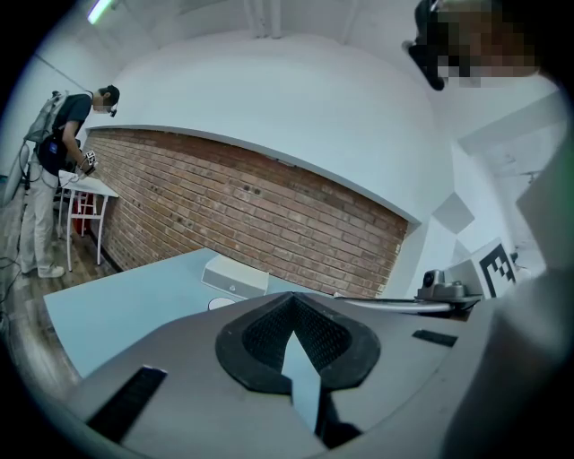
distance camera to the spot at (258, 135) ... 25.1 inches.
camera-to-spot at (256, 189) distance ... 30.6 inches.
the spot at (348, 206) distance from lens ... 31.2 inches.
